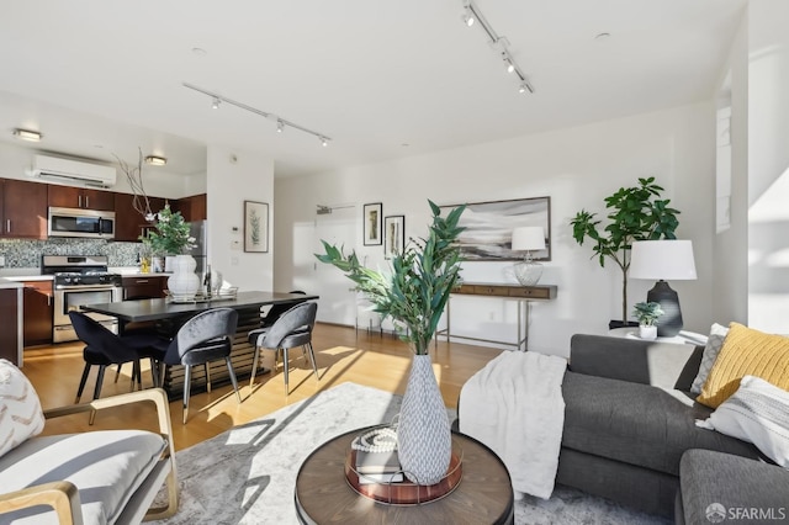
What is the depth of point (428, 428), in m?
1.10
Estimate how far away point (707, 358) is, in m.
1.98
